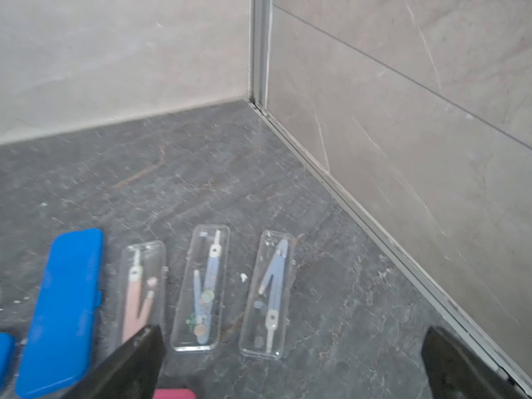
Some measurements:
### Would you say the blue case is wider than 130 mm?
no

